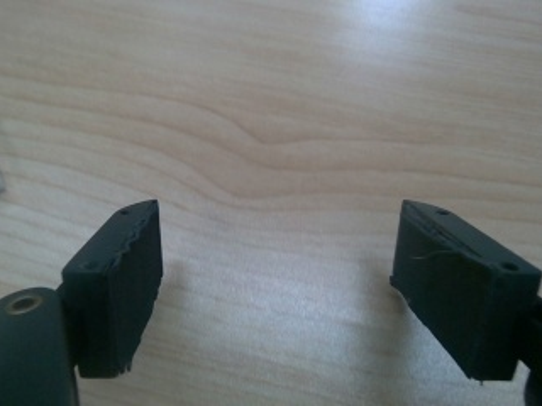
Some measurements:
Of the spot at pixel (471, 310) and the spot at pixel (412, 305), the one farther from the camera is the spot at pixel (412, 305).
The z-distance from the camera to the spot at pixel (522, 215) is 0.13m.
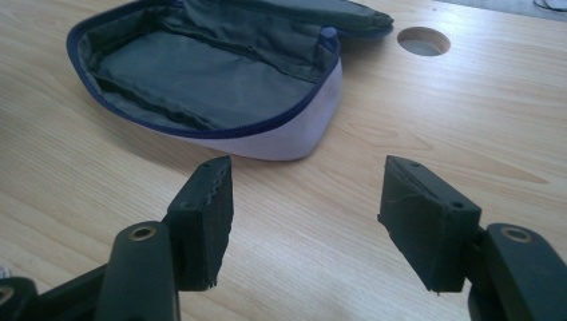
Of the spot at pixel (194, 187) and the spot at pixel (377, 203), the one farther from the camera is the spot at pixel (377, 203).
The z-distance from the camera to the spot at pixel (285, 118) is 0.17m.
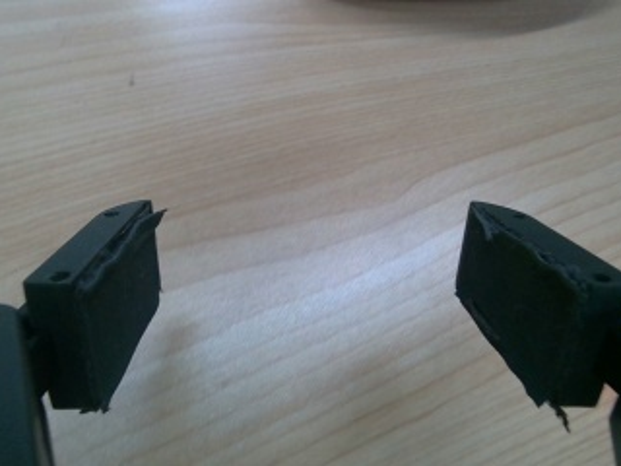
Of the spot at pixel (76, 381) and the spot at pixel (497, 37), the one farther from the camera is the spot at pixel (497, 37).
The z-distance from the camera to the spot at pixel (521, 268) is 0.08m.
